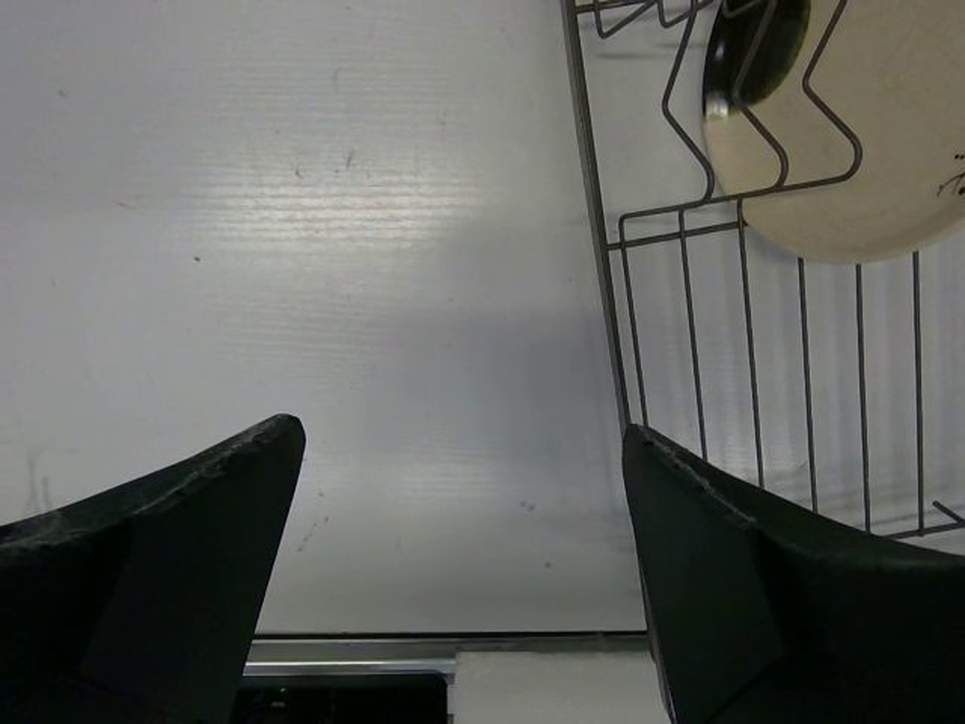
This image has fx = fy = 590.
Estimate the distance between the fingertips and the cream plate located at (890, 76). About 0.223 meters straight-line.
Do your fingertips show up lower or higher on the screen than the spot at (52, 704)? In the camera image, the fingertips appear higher than the spot at (52, 704).
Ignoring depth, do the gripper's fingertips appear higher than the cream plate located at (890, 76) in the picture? No.
